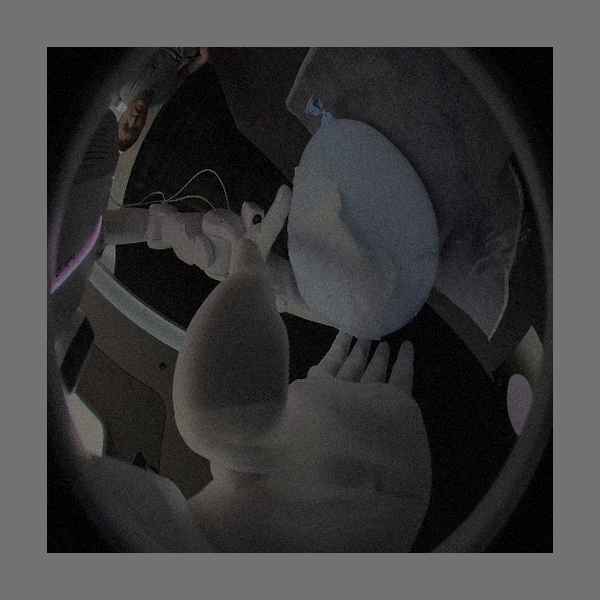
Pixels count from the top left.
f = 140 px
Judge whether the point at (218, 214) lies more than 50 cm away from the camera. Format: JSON {"estimate": false}
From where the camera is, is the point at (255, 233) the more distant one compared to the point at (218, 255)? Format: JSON {"estimate": false}
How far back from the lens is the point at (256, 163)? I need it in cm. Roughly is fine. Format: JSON {"estimate_cm": 84}
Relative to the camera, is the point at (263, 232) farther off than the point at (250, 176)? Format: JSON {"estimate": false}
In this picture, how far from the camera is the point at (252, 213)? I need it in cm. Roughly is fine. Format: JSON {"estimate_cm": 21}
